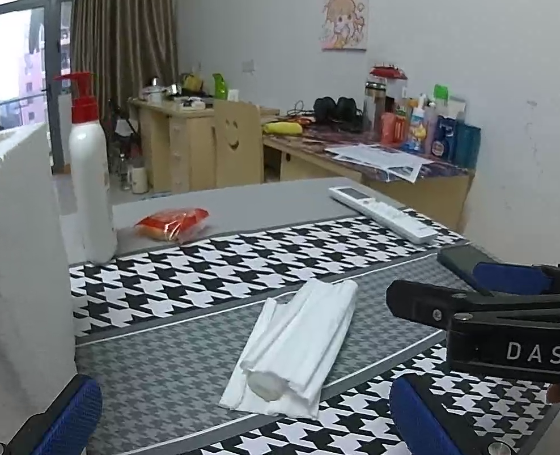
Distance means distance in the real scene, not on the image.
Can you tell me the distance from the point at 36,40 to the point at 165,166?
2.257 metres

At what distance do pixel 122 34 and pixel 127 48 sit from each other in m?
0.167

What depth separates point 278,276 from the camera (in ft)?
1.113

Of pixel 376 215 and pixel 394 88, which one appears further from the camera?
pixel 394 88

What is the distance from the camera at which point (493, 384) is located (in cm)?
22.1

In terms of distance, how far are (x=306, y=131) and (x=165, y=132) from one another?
1.591 metres

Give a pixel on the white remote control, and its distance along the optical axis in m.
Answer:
(383, 212), 0.481 m

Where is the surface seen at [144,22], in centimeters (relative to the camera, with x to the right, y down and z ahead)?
(-134.3, -222.8, 304.5)

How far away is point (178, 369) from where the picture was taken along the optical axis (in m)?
0.218

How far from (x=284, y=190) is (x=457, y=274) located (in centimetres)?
31.1

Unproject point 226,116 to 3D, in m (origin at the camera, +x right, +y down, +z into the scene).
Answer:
(-0.187, -0.410, 1.227)

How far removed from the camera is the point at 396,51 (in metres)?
1.227

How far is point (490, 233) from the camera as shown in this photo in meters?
1.047

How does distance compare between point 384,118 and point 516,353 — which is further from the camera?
point 384,118

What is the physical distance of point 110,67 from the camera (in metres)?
3.054

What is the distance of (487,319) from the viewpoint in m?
0.100

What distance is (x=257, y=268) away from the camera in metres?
0.349

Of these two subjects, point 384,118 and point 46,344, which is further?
point 384,118
